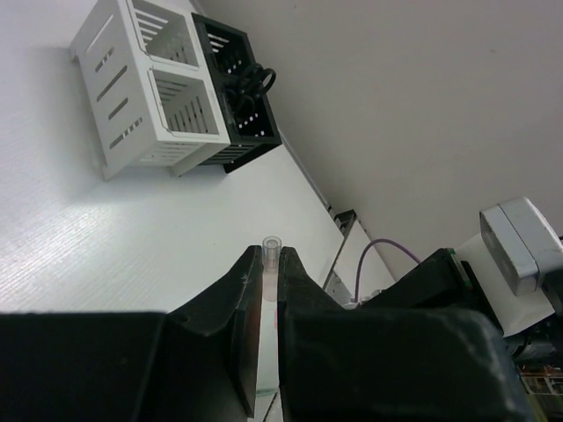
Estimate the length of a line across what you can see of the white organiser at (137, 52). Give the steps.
Physical span ≈ 14.9 cm
Edges: (90, 101), (207, 69)
Apparent span = √((207 - 90)² + (101 - 69)²) = 121 px
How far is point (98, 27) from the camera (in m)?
0.391
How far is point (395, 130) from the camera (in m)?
0.717
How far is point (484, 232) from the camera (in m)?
0.196
